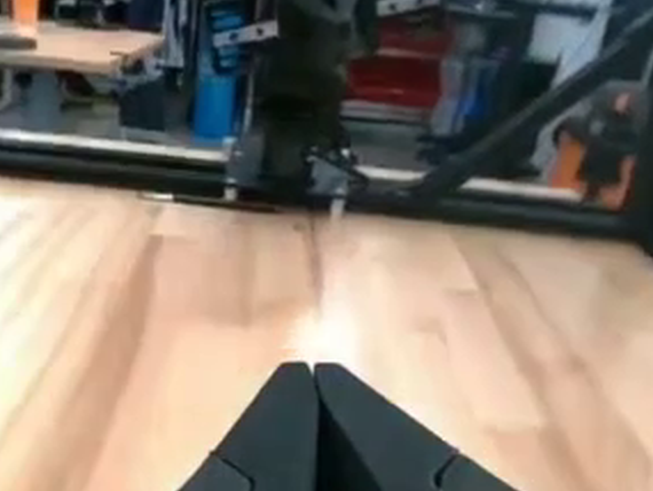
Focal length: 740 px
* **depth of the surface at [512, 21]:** 467.2 cm
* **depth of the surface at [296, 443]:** 7.7 cm
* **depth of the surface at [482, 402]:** 46.0 cm
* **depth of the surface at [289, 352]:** 48.3 cm
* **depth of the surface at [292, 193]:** 75.5 cm
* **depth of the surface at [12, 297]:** 49.4 cm
